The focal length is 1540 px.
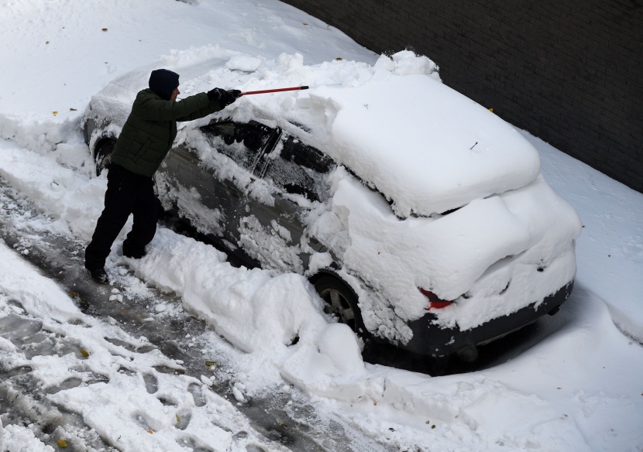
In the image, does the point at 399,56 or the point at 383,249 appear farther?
the point at 399,56

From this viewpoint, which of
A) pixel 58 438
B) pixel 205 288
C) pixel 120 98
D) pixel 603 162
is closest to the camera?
pixel 58 438

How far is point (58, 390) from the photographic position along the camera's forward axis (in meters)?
9.82

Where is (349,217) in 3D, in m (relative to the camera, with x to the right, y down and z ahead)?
(0.20, -0.06, 10.60)

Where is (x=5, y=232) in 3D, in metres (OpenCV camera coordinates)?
(-2.71, 0.06, 13.15)

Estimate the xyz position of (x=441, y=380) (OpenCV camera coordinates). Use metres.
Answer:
(0.80, 1.03, 10.22)

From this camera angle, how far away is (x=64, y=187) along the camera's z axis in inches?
555

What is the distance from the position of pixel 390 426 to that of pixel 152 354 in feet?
6.44

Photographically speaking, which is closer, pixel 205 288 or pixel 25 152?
pixel 205 288

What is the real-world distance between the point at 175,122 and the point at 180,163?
0.95 meters

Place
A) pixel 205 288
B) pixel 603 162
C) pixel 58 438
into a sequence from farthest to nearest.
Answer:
pixel 603 162, pixel 205 288, pixel 58 438

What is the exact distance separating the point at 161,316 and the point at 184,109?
1.61m

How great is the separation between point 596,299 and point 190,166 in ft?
11.4

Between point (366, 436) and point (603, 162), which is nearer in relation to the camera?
point (366, 436)

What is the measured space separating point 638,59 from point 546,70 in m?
1.63

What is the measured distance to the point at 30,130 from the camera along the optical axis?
15430 mm

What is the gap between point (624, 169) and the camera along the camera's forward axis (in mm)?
16172

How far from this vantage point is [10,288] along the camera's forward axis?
11594mm

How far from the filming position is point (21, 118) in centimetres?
1564

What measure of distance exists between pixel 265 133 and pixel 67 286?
6.46 feet

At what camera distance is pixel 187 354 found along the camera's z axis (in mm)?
10984

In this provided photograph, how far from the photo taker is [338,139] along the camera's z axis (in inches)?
424

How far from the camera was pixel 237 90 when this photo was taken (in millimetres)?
11539
